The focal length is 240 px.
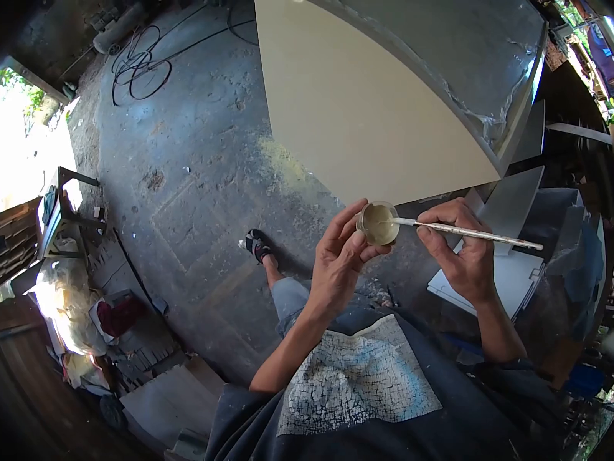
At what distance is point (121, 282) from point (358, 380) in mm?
1735

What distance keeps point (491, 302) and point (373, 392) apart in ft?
0.601

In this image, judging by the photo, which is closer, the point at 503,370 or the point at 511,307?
the point at 503,370

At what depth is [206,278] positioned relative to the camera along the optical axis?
129.5 centimetres

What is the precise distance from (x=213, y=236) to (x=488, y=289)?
1.335 m

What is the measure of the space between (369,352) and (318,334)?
0.087 metres

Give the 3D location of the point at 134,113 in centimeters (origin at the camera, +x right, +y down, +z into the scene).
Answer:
(-137.8, -91.5, 130.5)

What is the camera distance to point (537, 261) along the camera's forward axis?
2.671 feet

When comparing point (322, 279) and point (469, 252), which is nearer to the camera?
point (469, 252)

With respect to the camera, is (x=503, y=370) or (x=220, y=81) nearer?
(x=503, y=370)

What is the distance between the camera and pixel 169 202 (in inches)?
51.33

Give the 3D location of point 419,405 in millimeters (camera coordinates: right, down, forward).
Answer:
(120, 193, 182)

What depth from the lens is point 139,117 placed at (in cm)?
129.4

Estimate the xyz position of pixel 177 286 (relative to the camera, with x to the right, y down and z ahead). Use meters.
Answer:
(-0.824, 0.345, 1.292)

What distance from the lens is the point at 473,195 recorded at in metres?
1.372

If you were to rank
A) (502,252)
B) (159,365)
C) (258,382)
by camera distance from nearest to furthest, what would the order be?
(258,382), (502,252), (159,365)

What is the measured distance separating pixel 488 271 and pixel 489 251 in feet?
0.077

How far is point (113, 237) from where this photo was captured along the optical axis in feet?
4.220

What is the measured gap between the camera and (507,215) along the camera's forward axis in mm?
1018

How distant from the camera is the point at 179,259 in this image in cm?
129.8

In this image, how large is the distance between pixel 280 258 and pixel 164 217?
2.587 feet

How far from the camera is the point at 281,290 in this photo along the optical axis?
31.25 inches

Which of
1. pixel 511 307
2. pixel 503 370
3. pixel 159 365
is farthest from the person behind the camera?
pixel 159 365
